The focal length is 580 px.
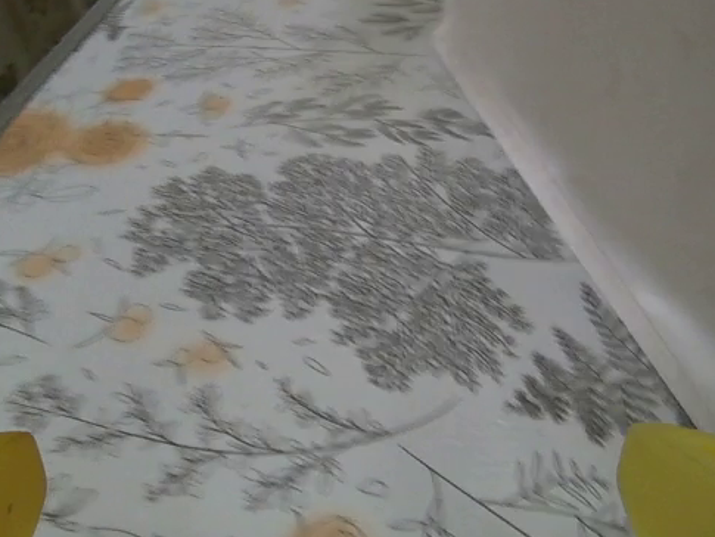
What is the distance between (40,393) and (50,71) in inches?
7.30

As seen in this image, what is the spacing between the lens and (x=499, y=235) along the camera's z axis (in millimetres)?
206

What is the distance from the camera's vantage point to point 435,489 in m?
0.152

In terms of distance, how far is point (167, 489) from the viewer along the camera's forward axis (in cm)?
15.1

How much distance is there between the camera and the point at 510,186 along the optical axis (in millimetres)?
222

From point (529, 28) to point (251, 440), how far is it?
6.54 inches

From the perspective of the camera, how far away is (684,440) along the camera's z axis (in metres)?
0.086

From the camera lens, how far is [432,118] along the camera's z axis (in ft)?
0.813

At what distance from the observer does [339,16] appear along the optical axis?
0.305 metres

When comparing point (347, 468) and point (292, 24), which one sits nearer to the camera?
point (347, 468)

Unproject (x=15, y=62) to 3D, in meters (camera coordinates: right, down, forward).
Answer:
(-0.220, -0.132, 0.349)

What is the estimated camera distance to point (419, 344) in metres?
0.179

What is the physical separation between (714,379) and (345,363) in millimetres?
97

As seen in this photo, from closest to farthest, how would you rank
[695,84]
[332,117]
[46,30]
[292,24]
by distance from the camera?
[695,84]
[332,117]
[292,24]
[46,30]

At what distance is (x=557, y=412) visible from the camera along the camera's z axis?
0.543 feet

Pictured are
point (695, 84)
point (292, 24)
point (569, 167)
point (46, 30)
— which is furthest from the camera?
point (46, 30)

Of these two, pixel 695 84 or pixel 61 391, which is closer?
pixel 695 84

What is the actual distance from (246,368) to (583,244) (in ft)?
0.389

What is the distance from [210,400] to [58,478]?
0.148ft

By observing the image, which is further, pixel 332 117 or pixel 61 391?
pixel 332 117

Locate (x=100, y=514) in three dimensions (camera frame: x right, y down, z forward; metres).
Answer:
(-0.067, 0.064, 0.147)

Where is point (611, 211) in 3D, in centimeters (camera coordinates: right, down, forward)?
(7.8, -1.8, 18.2)

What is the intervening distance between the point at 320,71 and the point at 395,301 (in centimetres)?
13.8
